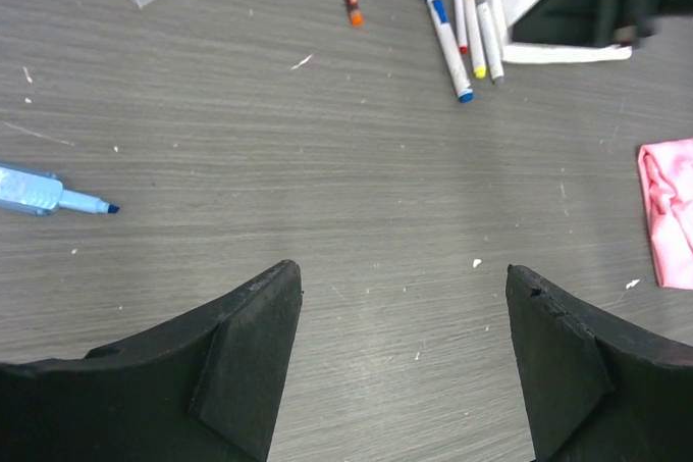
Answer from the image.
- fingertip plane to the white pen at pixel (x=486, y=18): 0.393 m
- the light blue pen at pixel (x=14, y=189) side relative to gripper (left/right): left
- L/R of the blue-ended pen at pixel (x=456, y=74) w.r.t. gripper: right
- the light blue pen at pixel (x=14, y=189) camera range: 0.259 m
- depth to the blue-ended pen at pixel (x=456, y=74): 0.441 m
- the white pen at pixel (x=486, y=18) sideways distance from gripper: right 0.087 m
